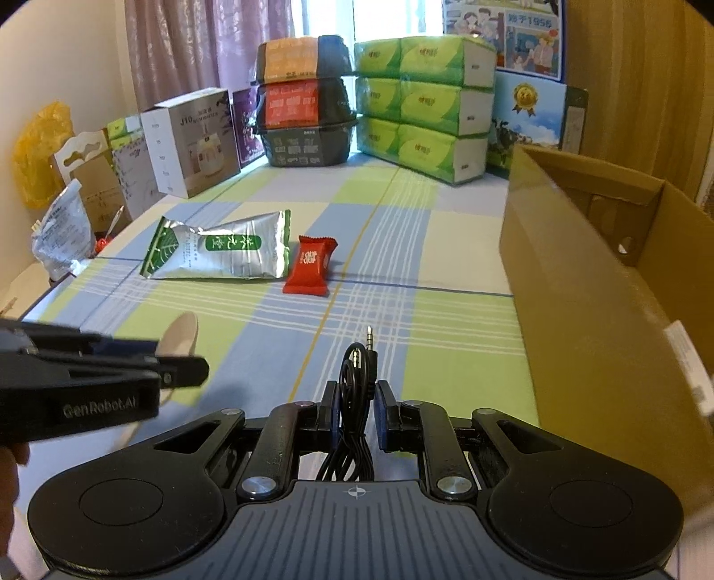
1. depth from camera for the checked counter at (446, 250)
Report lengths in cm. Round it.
Approx. 36 cm
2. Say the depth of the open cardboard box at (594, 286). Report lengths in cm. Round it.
Approx. 14 cm
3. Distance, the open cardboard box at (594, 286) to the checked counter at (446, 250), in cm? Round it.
Approx. 23 cm
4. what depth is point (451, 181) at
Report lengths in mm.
Approx. 492 mm
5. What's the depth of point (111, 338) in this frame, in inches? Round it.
Approx. 6 in
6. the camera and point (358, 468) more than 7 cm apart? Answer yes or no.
Yes
